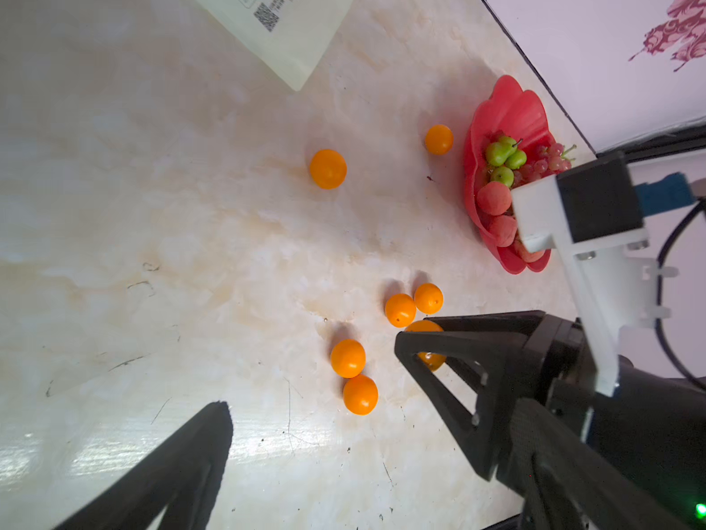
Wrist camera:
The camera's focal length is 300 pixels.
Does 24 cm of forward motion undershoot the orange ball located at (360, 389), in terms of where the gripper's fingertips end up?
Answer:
no
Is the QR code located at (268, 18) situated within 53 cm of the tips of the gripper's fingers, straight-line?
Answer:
yes
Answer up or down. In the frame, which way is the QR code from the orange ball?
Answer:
up
